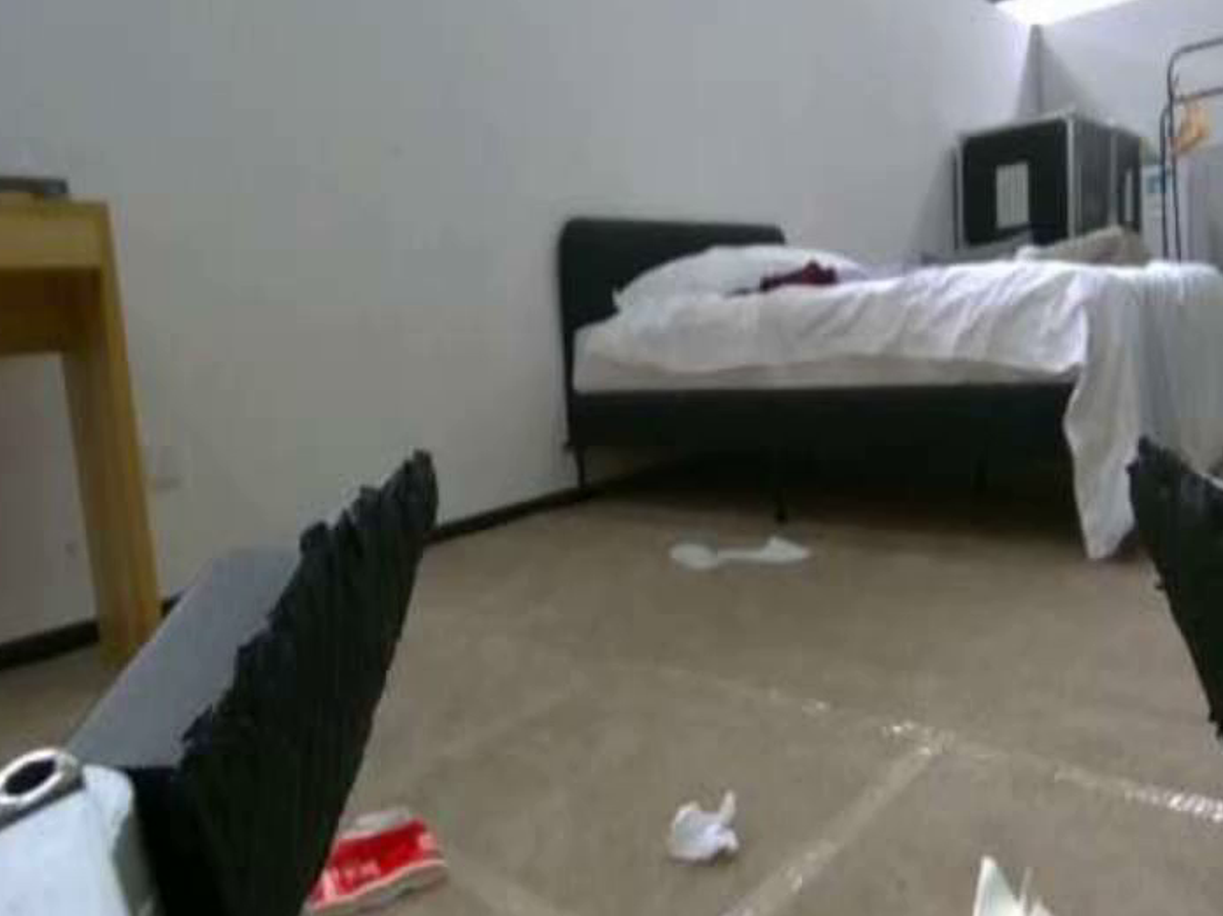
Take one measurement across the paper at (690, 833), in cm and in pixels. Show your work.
Real size ≈ 8.4 cm
Opposite edges: (667, 840), (731, 823)
Size in the image = √((731 - 667)² + (840 - 823)²) = 66 px
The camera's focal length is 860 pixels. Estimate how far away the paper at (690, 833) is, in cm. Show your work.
Depth = focal length × real size / size in the image = 860 × 8.4 / 66 = 109.5 cm
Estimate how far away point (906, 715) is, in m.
1.389
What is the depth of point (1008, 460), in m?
2.284
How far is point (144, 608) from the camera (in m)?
1.885
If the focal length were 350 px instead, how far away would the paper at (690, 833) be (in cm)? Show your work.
Depth = focal length × real size / size in the image = 350 × 8.4 / 66 = 44.5 cm
